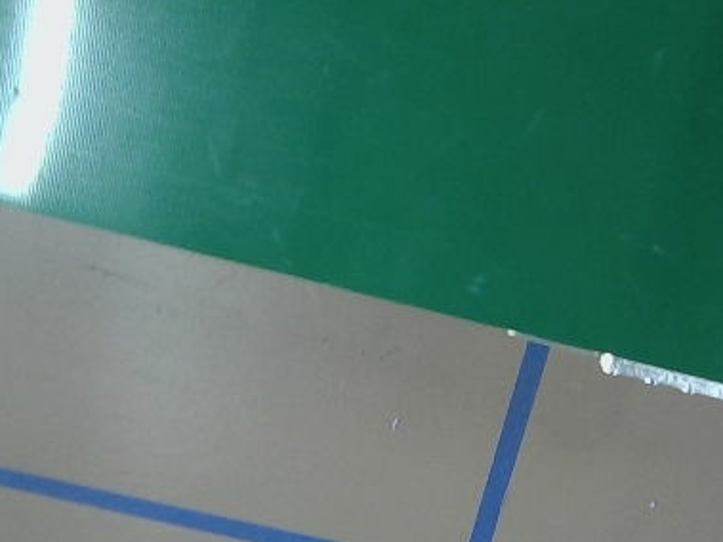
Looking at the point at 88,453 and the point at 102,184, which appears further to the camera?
the point at 88,453

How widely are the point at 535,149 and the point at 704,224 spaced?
61 mm

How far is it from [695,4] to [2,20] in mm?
216

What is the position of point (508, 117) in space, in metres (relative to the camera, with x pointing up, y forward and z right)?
(0.049, 0.278, 0.047)

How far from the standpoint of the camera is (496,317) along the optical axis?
0.294 meters

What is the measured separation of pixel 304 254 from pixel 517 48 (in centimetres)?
9.6

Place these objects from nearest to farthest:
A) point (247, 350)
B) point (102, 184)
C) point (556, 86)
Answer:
point (556, 86)
point (102, 184)
point (247, 350)

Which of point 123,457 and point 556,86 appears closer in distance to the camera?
point 556,86

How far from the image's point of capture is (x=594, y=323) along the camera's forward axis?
291mm

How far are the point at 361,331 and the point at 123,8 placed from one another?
0.163 meters

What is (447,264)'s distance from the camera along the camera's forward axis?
0.291 metres

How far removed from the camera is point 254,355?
0.390 meters

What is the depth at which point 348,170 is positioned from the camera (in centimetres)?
28.8

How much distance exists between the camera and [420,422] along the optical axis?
0.390 meters

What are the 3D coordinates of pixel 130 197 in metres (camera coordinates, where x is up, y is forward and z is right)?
(0.024, 0.298, -0.076)

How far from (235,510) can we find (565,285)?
0.207 m

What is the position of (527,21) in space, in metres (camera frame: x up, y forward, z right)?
(0.077, 0.270, 0.051)

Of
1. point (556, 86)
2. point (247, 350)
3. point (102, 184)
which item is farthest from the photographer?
point (247, 350)

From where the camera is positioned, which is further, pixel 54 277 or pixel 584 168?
pixel 54 277

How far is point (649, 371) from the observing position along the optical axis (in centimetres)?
29.4

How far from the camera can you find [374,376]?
0.386 meters

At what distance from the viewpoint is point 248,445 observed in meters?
0.403

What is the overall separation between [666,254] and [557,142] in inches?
2.05
